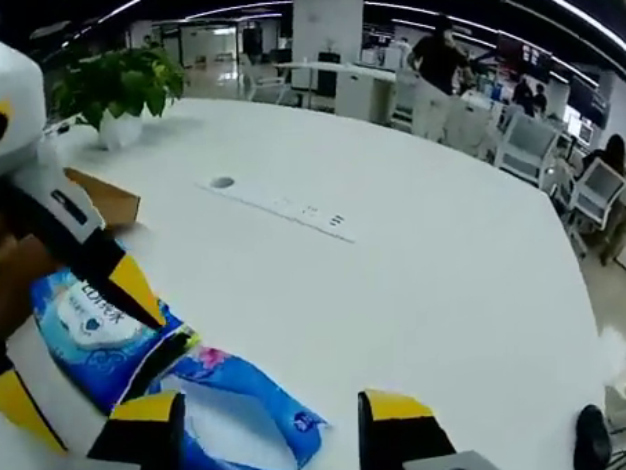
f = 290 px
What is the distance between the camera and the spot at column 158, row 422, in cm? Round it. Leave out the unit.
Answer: 7
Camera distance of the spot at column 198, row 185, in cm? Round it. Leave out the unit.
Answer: 48
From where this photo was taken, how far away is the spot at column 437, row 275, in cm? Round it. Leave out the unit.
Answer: 35
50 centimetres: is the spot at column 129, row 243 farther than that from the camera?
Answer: No
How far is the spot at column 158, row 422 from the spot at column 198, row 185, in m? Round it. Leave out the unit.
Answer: 0.46
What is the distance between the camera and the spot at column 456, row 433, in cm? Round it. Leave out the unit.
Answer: 19
